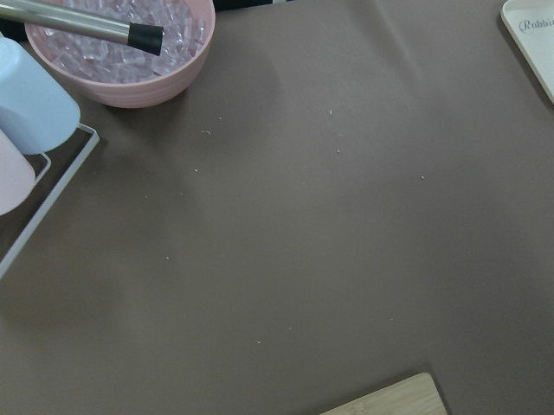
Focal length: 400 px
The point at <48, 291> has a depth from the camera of 40.5 cm.
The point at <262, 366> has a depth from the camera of 40.5 cm.
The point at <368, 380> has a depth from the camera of 41.2 cm.
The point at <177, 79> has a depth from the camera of 42.9 cm.
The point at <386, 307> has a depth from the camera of 44.3 cm.
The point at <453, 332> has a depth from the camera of 44.2 cm.
